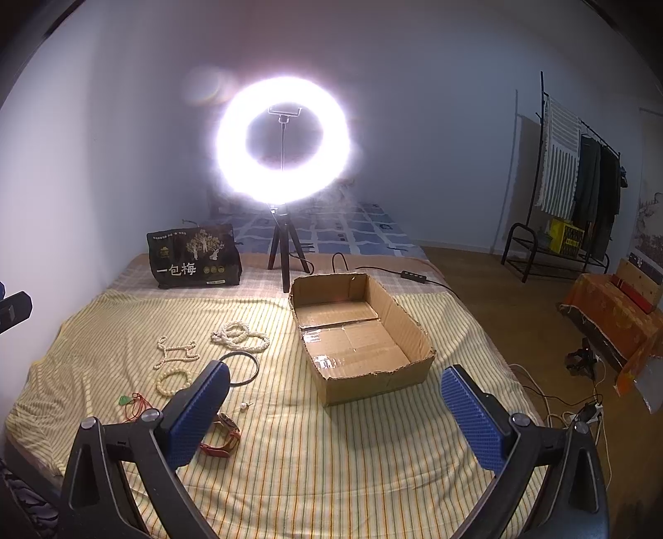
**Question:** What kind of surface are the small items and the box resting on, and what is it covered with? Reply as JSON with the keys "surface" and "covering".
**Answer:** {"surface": "bed", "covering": "striped cloth"}

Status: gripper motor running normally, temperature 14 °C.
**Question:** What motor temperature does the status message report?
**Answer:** The status message reports a motor temperature of 14 °C.

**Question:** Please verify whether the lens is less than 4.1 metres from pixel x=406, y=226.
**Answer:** Yes.

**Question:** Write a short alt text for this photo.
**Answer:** A robot gripper's view of an open cardboard box and assorted bracelets and other small items, with a bright ring light on a tripod behind them.

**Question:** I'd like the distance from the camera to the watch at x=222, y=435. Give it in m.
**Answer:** 0.262 metres.

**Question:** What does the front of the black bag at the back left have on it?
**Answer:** It has large pale Chinese characters printed across the front, with some lighter artwork above them.

